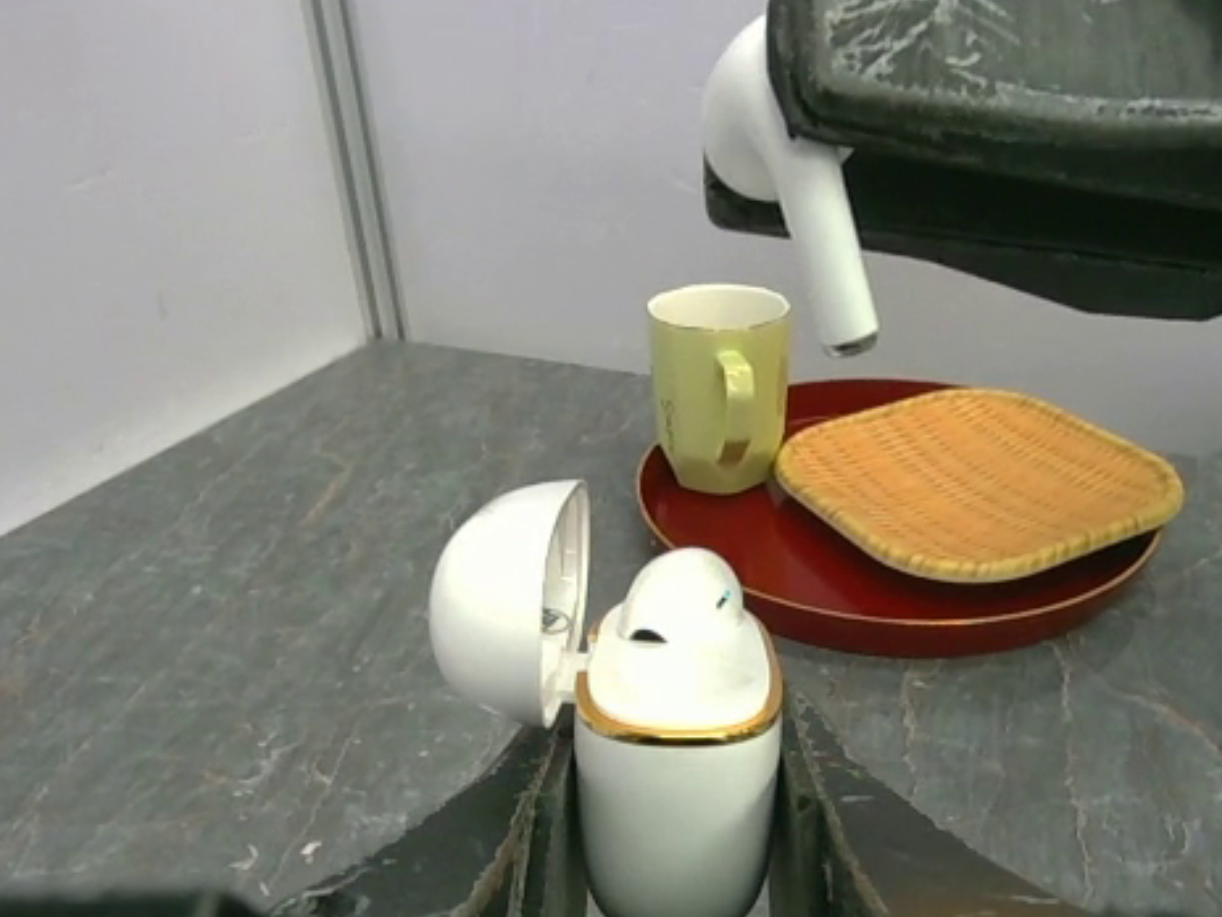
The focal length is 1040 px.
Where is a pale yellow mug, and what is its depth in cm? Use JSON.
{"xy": [720, 333], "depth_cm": 56.3}
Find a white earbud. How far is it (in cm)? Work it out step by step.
Location: (762, 162)
Opposite edges: (718, 61), (876, 311)
Span in the image = √((876 - 718)² + (311 - 61)²) = 296 px
Actual span ≈ 2.7 cm
Distance from the camera = focal length · actual span / span in the image = 1040 · 2.7 / 296 = 9.5 cm
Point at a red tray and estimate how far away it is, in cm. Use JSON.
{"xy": [820, 591], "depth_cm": 54.8}
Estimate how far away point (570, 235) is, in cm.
83.5
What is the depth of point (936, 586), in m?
0.541
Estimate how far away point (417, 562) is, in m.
0.590
